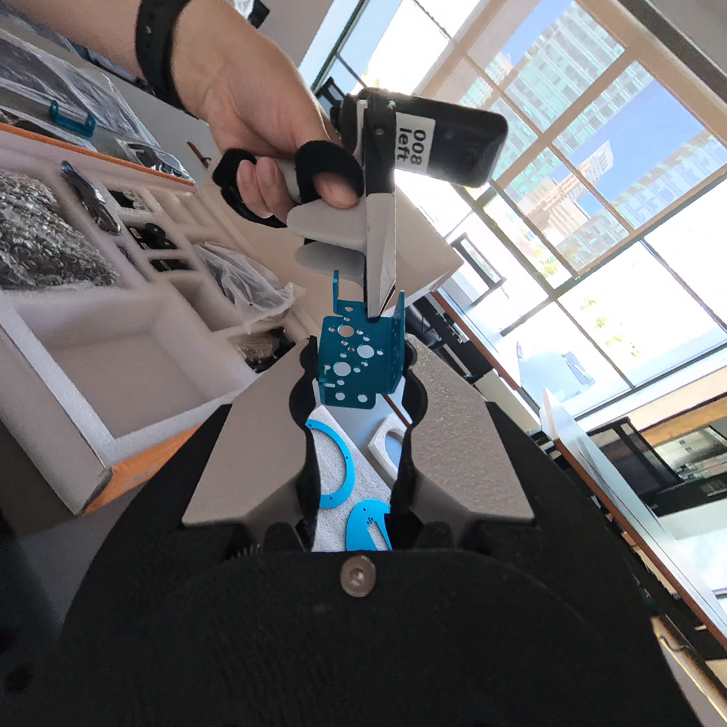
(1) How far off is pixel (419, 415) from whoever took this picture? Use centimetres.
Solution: Pixel (419, 415) lies at roughly 9.0 centimetres from the camera.
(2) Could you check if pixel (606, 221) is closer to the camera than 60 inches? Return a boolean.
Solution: false
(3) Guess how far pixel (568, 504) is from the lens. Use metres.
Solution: From the lens, pixel (568, 504) is about 0.065 metres away.
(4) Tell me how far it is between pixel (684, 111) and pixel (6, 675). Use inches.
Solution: distance from pixel (684, 111) to pixel (6, 675) is roughly 162.6 inches
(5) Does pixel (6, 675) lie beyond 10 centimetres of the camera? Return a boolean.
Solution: true
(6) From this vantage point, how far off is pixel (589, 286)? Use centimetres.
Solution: Pixel (589, 286) sits 297.6 centimetres from the camera.
